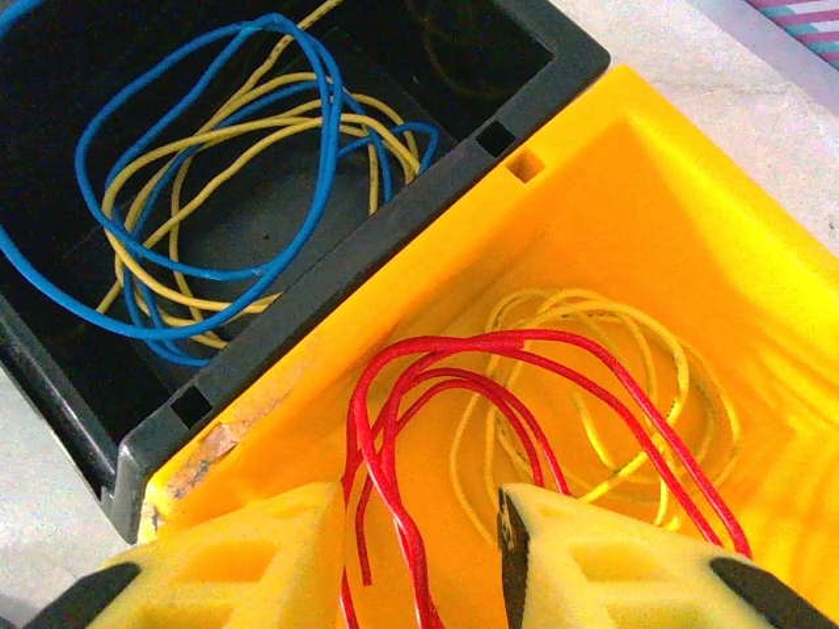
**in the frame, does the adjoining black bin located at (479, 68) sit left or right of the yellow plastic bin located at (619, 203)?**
left

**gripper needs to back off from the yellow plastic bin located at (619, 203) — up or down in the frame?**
down

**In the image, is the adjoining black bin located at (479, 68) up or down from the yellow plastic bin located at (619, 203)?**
up

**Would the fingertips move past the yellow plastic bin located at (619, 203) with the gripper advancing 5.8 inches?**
Yes.

